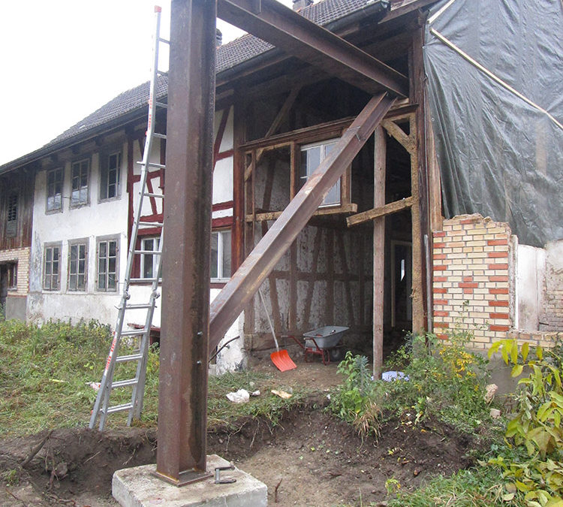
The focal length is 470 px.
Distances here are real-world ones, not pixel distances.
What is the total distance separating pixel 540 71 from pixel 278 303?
599cm

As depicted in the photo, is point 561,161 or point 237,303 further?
point 561,161

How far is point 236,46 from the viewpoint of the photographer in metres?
11.1

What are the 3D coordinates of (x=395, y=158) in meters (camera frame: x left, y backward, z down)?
(-2.52, -10.39, -2.11)

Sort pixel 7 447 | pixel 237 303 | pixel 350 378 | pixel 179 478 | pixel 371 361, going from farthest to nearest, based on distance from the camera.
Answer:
pixel 371 361 > pixel 350 378 > pixel 7 447 > pixel 237 303 > pixel 179 478

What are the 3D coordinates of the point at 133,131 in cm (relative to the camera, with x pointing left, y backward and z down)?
(353, -1116, -289)

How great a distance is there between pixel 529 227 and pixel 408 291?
531 cm

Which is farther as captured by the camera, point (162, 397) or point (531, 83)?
point (531, 83)

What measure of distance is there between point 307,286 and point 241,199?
2.23 metres

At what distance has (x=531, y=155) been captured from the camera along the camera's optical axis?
746 cm

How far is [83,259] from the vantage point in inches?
494

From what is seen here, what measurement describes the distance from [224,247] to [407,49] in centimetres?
463

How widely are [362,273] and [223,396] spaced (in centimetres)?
549

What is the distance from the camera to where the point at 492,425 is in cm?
438

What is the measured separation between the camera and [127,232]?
11.2 metres

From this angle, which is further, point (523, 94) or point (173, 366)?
point (523, 94)

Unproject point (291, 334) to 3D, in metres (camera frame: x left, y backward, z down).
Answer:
(-0.19, -8.95, 1.55)

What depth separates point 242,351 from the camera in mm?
8344

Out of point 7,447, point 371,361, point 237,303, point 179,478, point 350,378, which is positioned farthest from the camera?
point 371,361

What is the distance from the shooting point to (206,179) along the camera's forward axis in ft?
10.6

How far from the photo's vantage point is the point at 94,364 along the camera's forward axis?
7.99 m

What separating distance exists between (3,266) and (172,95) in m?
16.4

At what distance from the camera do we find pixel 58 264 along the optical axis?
13.5 metres
